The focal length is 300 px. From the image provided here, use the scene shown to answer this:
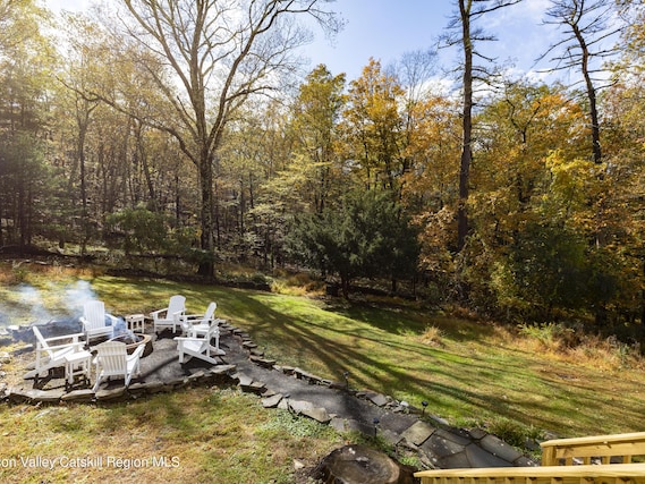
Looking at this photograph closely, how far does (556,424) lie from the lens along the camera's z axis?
4316 mm

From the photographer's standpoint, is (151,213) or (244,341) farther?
(151,213)

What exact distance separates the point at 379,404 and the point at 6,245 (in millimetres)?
17805

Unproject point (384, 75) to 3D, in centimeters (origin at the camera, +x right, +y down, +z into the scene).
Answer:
(348, -923, 1672)

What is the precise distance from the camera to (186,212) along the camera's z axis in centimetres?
2578

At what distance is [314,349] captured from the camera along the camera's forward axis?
6871mm

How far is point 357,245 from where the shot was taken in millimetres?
12797

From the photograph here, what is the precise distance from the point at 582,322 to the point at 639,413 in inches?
251

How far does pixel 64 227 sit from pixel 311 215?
40.5 ft

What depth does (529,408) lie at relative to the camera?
4.76 metres

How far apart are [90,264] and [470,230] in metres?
16.0

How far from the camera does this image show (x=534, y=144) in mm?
12662

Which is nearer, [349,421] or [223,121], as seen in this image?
[349,421]

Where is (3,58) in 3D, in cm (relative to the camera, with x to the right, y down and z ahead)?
(-1602, -925, 1578)

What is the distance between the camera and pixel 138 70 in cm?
1495

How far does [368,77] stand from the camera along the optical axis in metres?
16.8

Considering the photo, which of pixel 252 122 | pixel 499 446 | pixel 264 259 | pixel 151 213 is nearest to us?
pixel 499 446

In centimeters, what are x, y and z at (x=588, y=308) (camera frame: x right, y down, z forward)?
(946, 237, 1050)

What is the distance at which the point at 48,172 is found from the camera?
1451 centimetres

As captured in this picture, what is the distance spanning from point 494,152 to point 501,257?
5.57m

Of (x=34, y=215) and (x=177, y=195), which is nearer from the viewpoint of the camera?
(x=34, y=215)

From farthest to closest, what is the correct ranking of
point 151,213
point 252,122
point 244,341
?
1. point 252,122
2. point 151,213
3. point 244,341

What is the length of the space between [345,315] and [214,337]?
18.6 ft
